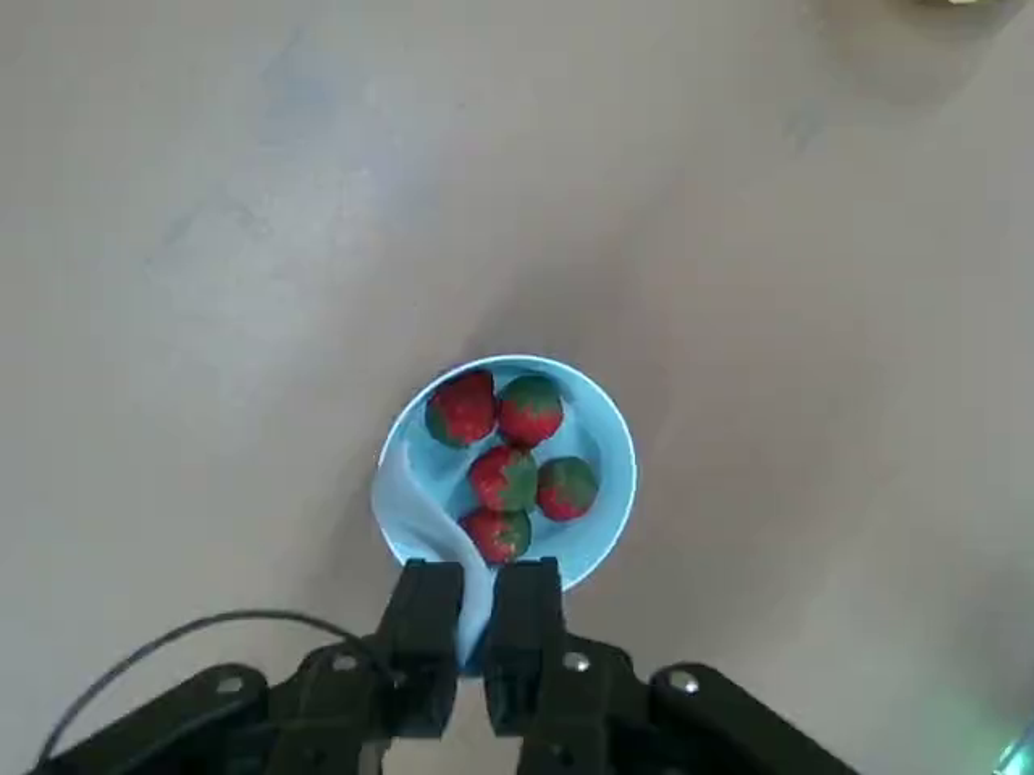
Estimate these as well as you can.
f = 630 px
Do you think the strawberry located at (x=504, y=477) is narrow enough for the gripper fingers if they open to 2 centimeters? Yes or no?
No
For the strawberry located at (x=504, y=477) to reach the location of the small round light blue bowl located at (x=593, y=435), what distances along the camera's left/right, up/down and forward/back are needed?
4.3 centimeters right / 1.7 centimeters up / 2.8 centimeters forward
